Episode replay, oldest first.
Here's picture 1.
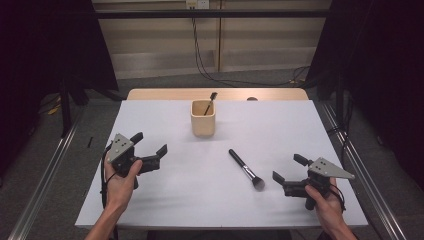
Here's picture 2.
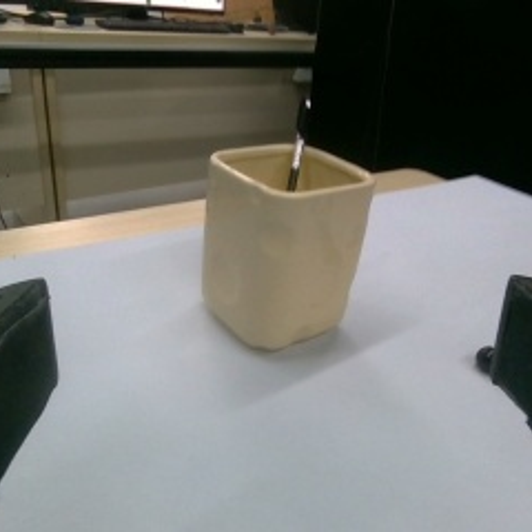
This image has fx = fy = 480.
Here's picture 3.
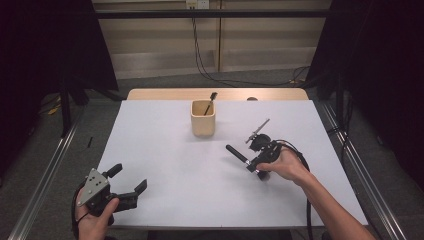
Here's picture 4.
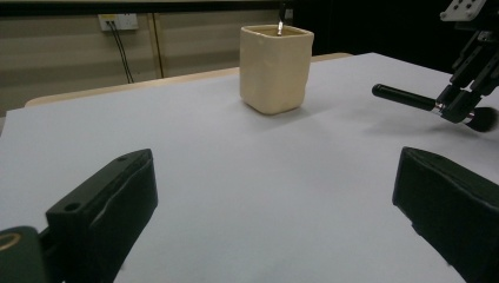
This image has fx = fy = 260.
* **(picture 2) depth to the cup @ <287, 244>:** 26 cm.
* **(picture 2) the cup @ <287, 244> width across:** 9 cm.
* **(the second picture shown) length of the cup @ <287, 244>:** 14 cm.
